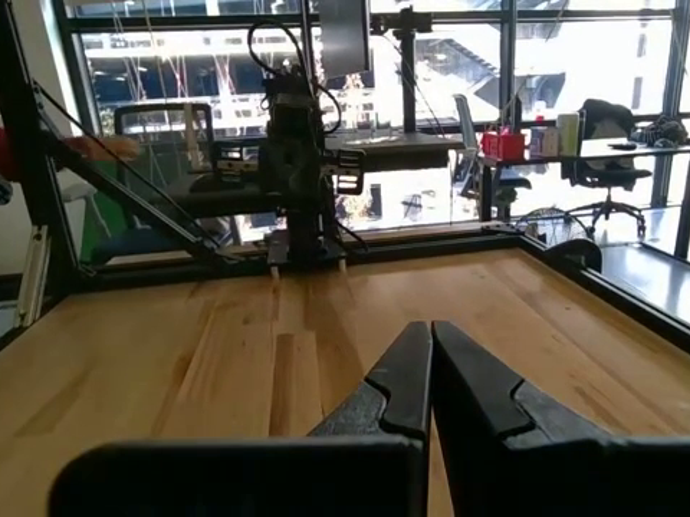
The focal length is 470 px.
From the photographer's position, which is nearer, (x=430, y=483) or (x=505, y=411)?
(x=505, y=411)

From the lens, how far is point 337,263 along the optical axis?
76.2cm

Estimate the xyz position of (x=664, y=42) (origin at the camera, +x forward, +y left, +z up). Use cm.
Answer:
(339.9, -252.2, 171.2)

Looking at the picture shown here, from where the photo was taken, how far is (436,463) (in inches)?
13.08

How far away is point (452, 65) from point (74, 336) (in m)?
3.296

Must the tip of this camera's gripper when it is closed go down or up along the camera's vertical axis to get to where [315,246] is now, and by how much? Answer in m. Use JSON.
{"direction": "up", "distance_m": 0.038}

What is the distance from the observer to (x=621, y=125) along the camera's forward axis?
10.505 ft

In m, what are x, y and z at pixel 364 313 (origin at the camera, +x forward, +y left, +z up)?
(0.590, -0.026, -0.070)

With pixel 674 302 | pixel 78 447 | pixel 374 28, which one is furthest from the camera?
pixel 674 302

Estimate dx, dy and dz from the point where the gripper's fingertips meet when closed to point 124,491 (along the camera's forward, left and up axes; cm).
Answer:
(-7.1, 3.8, 0.1)

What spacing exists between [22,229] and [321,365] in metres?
3.263

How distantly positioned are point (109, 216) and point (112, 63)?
1334 millimetres

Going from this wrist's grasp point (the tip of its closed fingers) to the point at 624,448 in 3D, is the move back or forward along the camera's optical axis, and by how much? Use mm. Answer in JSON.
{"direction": "back", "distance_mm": 75}

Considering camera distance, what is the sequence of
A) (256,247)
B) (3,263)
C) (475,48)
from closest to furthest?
(256,247)
(3,263)
(475,48)

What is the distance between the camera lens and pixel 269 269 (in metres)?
0.764

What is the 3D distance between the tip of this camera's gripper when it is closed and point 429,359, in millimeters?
27

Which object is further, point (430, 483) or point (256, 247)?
point (256, 247)

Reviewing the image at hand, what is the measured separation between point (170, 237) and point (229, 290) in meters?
0.132

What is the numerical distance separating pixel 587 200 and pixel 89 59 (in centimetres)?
367.0

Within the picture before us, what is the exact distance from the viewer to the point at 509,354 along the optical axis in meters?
0.463

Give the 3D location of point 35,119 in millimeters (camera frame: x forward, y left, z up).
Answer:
(660, 414, 187)

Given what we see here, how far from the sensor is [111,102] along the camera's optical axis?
10.575 feet

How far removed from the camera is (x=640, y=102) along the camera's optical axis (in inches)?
138.20

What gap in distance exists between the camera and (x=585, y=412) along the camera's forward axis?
36.4 centimetres

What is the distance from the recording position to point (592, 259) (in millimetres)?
674

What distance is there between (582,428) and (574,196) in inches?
152.23

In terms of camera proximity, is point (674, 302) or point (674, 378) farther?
point (674, 302)
